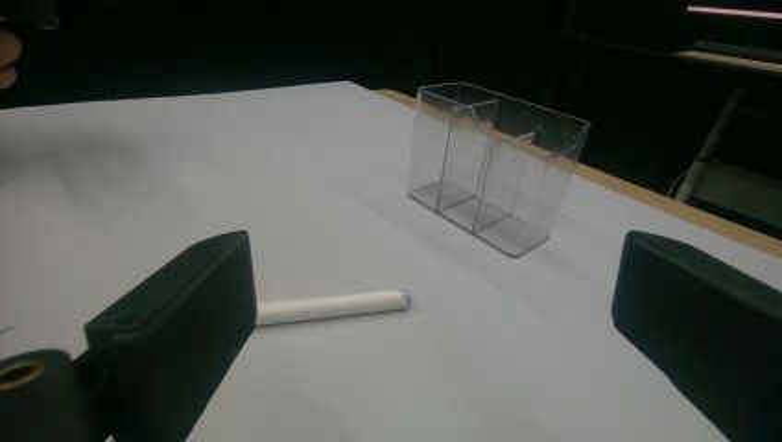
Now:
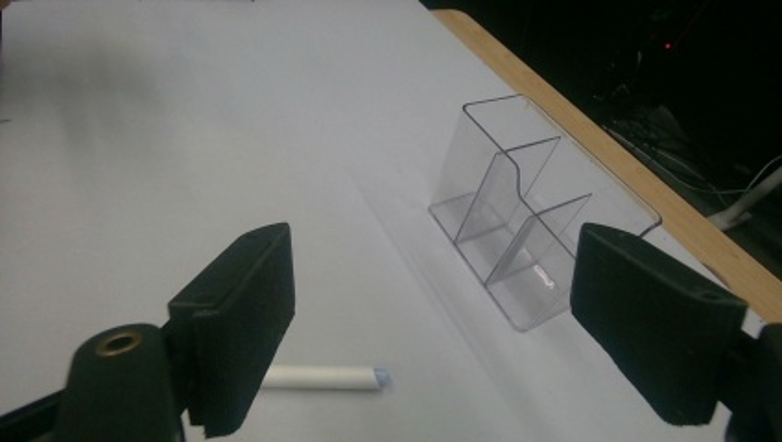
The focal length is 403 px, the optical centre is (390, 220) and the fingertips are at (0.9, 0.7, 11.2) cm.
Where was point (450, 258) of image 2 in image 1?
[438, 223]
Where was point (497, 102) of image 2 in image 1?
[443, 87]
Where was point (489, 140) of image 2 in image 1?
[447, 101]
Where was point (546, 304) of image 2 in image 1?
[531, 238]
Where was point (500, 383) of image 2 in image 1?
[512, 292]
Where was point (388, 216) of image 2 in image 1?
[373, 204]
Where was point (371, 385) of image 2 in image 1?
[400, 305]
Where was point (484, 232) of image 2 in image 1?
[459, 202]
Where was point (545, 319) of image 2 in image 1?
[532, 247]
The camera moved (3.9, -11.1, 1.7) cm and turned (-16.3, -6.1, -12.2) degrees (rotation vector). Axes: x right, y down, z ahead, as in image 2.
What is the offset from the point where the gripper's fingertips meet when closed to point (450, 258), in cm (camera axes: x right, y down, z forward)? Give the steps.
Same point in image 1: (438, 223)
Lens distortion: small
With the camera's turn undone = (438, 223) rotated by (16.3, 6.1, 12.2) degrees = (496, 121)
Parallax in y = 121 - 258 = -137 px
Pixels from centre = 121 - 220 = -99 px
Depth = (focal length * move down - pixels from centre * move ahead) / parallax = (403 * (-11.1) - (-99) * 1.7) / (-137) = (-4473.3 - (-168.3)) / (-137) = -4305 / (-137) = 31.4 cm
Right of the camera = (x - centre x) * depth / focal length = (450 - 390) * 31.4 / 403 = 4.7 cm
Down from the camera = (y - centre y) * depth / focal length = (258 - 220) * 31.4 / 403 = 3.0 cm
Offset = (right, down, depth) - fingertips = (4.7, 3.0, 31.4) - (0.9, 0.7, 11.2) = (3.8, 2.3, 20.2) cm
Is that point where the fingertips would close? no
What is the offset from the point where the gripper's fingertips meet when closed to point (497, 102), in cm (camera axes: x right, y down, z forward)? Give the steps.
Same point in image 1: (443, 87)
Lens distortion: small
With the camera's turn undone = (443, 87) rotated by (16.3, 6.1, 12.2) degrees = (544, -40)
Parallax in y = -40 - 102 = -142 px
Pixels from centre = -40 - 220 = -260 px
Depth = (focal length * move down - pixels from centre * move ahead) / parallax = (403 * (-11.1) - (-260) * 1.7) / (-142) = (-4473.3 - (-442)) / (-142) = -4031.3 / (-142) = 28.4 cm
Right of the camera = (x - centre x) * depth / focal length = (497 - 390) * 28.4 / 403 = 7.5 cm
Down from the camera = (y - centre y) * depth / focal length = (102 - 220) * 28.4 / 403 = -8.3 cm
Offset = (right, down, depth) - fingertips = (7.5, -8.3, 28.4) - (0.9, 0.7, 11.2) = (6.6, -9.0, 17.2) cm
Is that point where the fingertips would close? no
